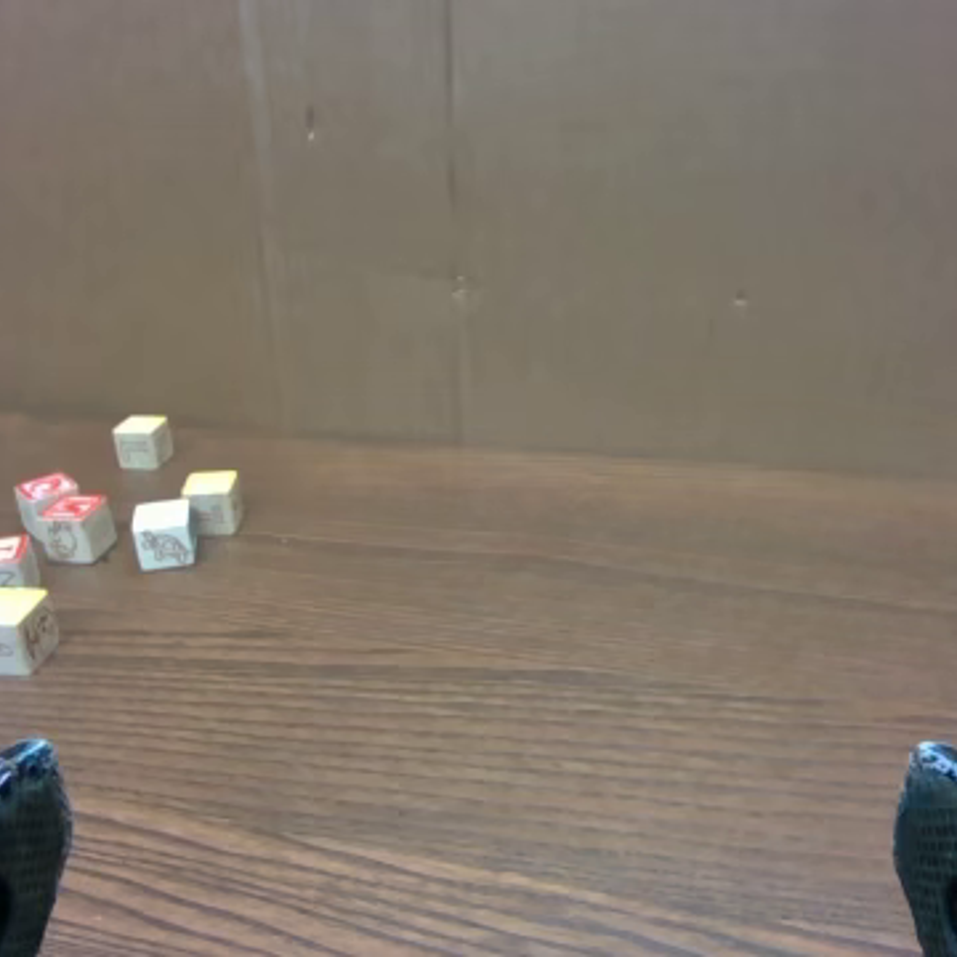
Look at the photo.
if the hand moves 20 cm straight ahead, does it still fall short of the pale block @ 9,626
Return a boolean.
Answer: true
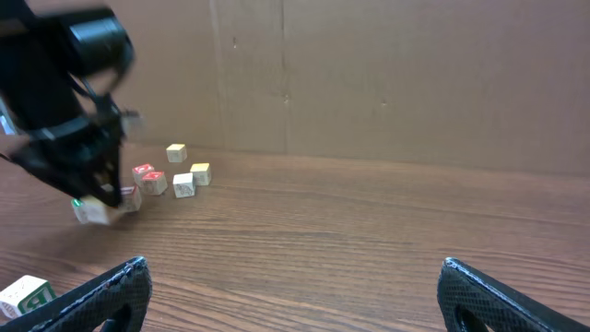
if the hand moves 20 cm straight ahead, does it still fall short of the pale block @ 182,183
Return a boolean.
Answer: true
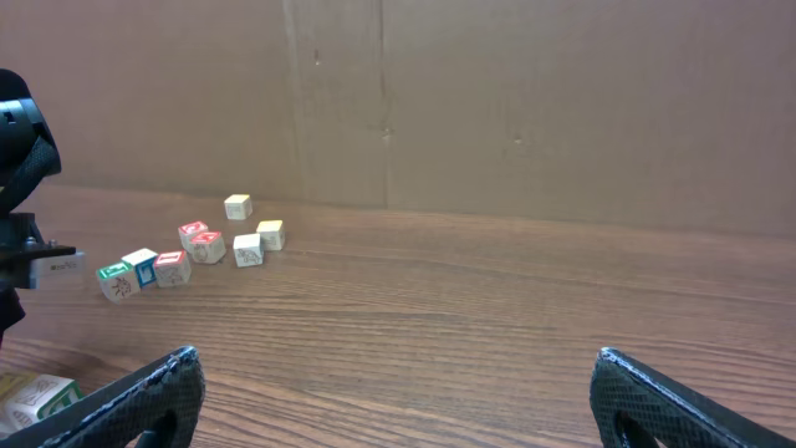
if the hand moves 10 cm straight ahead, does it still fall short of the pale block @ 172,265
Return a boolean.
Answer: true
